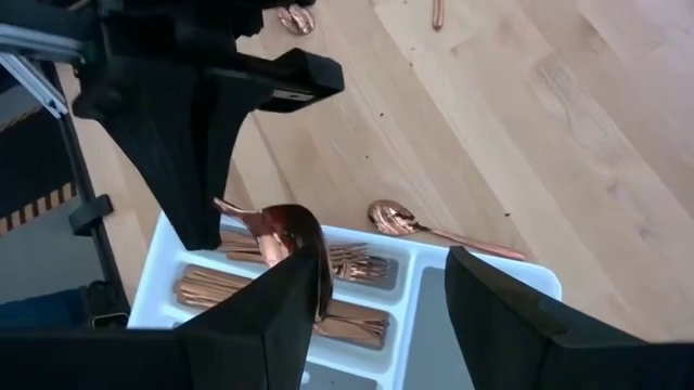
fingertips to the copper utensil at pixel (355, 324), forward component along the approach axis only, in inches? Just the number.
7.2

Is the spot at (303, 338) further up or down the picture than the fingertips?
Down.

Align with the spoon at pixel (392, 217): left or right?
right

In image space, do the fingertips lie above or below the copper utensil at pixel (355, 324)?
Above.

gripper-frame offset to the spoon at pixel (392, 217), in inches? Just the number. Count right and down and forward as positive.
[1.4, 3.8, 9.7]

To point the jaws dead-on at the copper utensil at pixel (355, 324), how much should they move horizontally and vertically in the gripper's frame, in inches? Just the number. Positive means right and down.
[-0.1, 7.2]

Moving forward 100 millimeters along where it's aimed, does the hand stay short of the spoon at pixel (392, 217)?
Yep.

